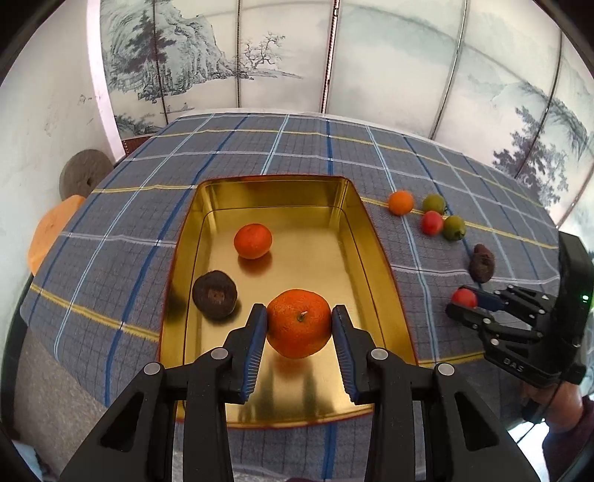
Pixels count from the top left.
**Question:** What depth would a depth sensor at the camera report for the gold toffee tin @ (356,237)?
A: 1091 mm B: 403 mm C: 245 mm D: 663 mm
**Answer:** C: 245 mm

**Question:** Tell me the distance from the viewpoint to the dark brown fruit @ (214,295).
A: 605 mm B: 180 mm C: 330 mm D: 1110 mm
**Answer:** B: 180 mm

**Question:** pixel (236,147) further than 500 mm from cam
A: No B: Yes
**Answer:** A: No

